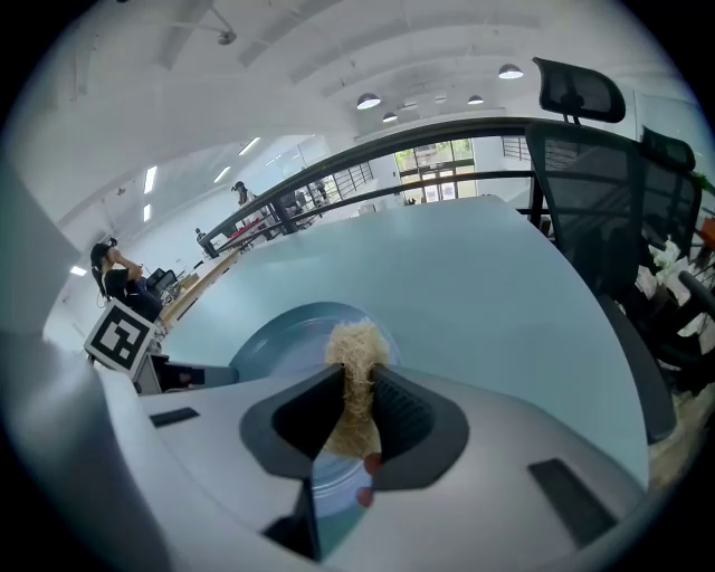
Input: Identify whichever of the point seen at 356,355 and the point seen at 279,336 lies farther from the camera.
Output: The point seen at 279,336.
Input: From this vantage point, how far off is point 351,297 in cm?
Output: Roughly 28.4 cm.
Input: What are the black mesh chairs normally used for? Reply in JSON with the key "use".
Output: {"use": "sitting at a desk or table"}
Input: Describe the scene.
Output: A gripper is working over a pale blue-green table in a bright, open indoor space with white walls and ceiling. Black mesh office chairs stand on the right, and a dark railing runs behind the table. A person with dark hair is on the left, near a black-and-white square marker.
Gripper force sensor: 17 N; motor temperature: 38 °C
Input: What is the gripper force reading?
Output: 17 N
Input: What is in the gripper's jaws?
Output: A tan, fibrous scrubber-like object
Input: Tell me if point 364,303 is nearer to the camera than 60 cm. Return a boolean.
Output: True
